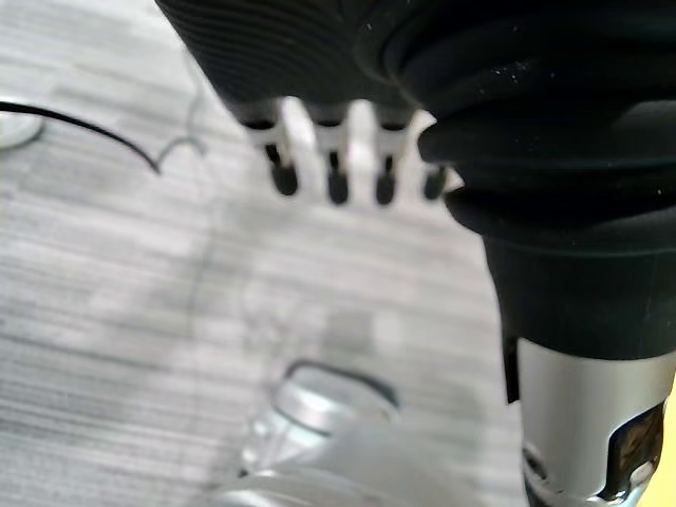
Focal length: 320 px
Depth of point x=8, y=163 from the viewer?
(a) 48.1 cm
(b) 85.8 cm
(a)
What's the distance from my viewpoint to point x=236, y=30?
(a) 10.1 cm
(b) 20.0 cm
(a)
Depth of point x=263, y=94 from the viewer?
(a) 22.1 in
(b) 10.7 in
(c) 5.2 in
(c)
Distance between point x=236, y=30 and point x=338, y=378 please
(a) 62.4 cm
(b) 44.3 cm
(b)
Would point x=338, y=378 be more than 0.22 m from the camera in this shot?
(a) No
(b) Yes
(b)
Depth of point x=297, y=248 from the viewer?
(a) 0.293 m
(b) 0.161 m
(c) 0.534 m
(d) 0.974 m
(c)
